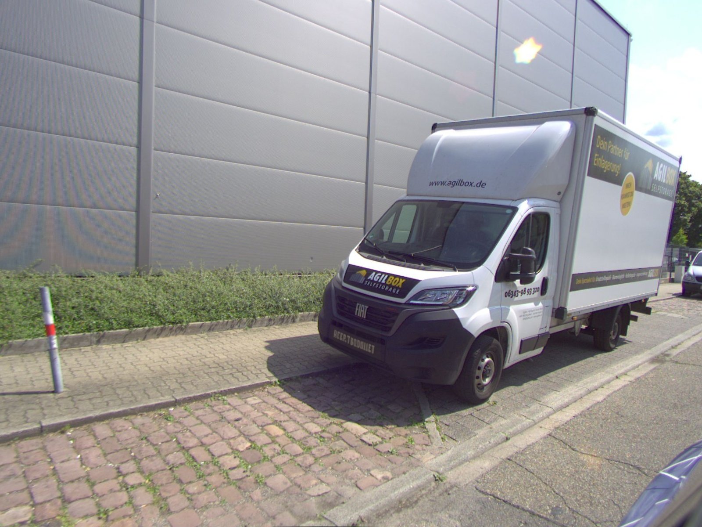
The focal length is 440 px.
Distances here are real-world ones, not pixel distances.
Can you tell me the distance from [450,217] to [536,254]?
1492mm

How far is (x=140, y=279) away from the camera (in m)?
6.70

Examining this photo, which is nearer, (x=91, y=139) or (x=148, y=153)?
(x=91, y=139)

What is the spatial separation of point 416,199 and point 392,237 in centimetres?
65

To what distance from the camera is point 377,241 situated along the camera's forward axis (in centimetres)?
561

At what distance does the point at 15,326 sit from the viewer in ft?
15.4

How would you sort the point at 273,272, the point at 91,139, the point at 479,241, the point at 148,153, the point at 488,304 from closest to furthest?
the point at 488,304 < the point at 479,241 < the point at 91,139 < the point at 148,153 < the point at 273,272

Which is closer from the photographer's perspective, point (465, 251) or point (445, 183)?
point (465, 251)

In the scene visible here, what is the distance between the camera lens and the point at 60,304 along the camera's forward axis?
531 cm

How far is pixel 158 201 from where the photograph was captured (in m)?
7.11

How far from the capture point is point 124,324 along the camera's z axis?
5.39 metres

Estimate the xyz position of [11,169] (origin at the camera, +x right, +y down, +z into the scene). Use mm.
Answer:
(-4728, -1262, 5773)

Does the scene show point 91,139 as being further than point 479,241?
Yes

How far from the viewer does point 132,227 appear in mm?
6839

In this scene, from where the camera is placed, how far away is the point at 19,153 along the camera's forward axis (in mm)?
5829

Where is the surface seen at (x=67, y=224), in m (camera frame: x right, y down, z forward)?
(-4.23, -0.56, 6.25)

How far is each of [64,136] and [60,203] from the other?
3.11ft

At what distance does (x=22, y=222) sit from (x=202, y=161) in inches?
113

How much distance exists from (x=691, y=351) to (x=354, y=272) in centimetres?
647

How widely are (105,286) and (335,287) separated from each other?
3436 mm

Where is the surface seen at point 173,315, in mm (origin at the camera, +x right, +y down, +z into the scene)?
(-2465, 701, 5927)

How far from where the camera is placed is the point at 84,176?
20.9ft

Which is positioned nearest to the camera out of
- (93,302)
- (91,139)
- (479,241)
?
(479,241)
